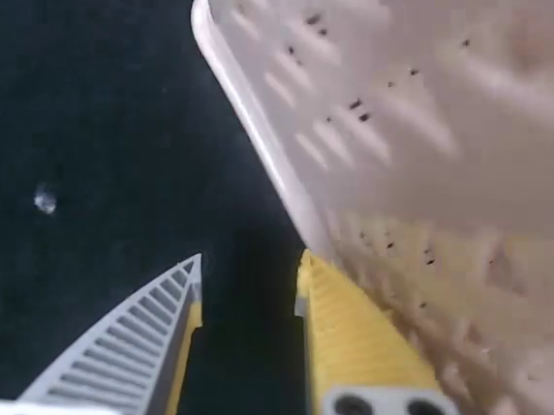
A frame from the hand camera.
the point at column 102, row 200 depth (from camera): 147 mm
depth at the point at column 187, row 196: 152 mm
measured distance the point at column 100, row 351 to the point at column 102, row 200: 70 mm
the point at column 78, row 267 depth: 146 mm
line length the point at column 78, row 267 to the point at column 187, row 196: 43 mm
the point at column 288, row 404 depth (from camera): 154 mm
